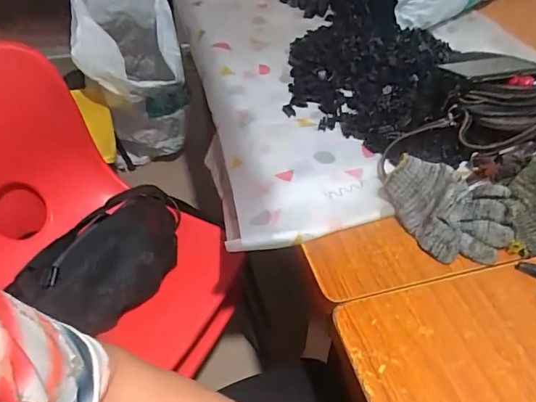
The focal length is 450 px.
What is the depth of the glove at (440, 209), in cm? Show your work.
Opposite edges: (382, 191), (514, 238)
True size ≈ 17.6 cm
Size in pixels = sqrt((514 - 382)^2 + (238 - 191)^2) = 140 px
Depth = focal length * true size / size in pixels = 450 * 17.6 / 140 = 56.6 cm
